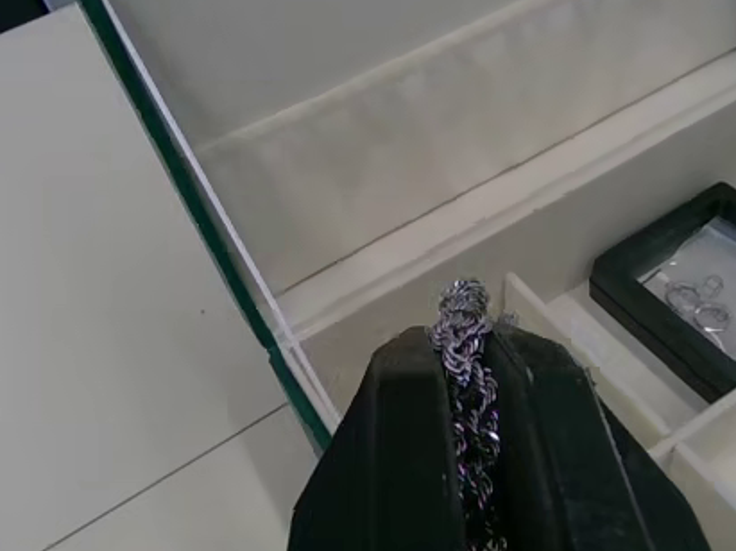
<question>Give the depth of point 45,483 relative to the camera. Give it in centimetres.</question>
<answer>26.1</answer>
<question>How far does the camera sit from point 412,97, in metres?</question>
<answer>0.218</answer>
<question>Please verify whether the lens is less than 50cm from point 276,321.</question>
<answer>Yep</answer>
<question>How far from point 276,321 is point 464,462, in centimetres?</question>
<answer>14.3</answer>
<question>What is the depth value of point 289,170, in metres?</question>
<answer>0.211</answer>
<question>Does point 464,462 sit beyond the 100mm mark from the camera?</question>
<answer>Nope</answer>
